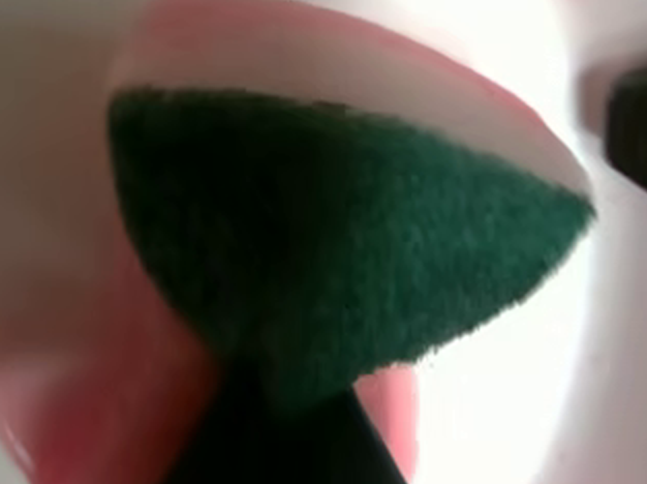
> The sponge: how wide?
roughly 0.058 m
